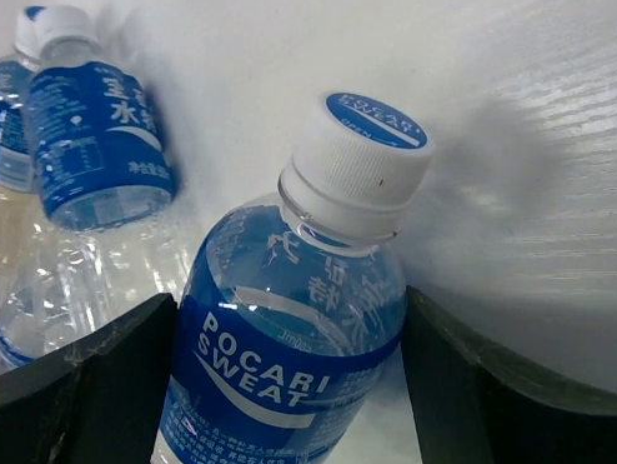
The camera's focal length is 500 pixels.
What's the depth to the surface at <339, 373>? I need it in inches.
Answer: Depth: 4.6 in.
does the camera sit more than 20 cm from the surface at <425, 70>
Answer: nope
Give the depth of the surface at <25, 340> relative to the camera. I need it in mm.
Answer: Around 375 mm.
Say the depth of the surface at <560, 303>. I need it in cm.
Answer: Around 13.0 cm.
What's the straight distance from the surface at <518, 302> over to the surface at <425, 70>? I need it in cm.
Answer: Estimated: 7.4 cm.
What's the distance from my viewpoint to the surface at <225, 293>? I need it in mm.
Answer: 115 mm.
